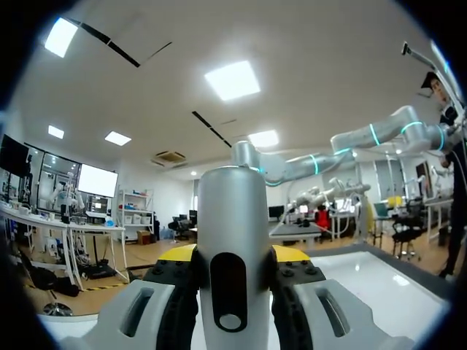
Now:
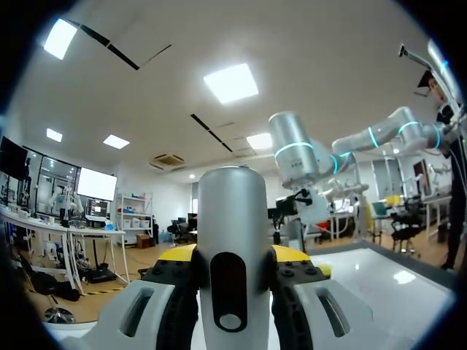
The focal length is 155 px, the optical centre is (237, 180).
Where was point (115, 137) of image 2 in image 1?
[117, 134]
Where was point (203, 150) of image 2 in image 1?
[204, 147]
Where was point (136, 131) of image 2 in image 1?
[137, 128]
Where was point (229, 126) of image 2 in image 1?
[231, 123]
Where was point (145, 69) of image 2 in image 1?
[146, 67]
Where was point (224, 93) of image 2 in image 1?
[225, 91]
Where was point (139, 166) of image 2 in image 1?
[141, 163]
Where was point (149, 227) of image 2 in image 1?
[150, 224]
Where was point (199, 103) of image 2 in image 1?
[200, 101]
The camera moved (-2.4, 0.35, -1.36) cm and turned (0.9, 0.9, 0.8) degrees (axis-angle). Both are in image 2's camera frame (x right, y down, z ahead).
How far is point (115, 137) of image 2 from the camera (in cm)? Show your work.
In image 1: (117, 134)
Lens distortion: too large to triangulate
Depth by eye ≈ 260.1 cm
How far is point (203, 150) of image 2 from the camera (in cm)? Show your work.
In image 1: (204, 147)
Lens distortion: small
With the camera's turn undone = (204, 147) rotated by (-0.9, -0.9, -0.8) degrees = (201, 150)
Parallax in x = 201 - 203 = -2 px, too small to triangulate
Depth by eye ≈ 382.7 cm
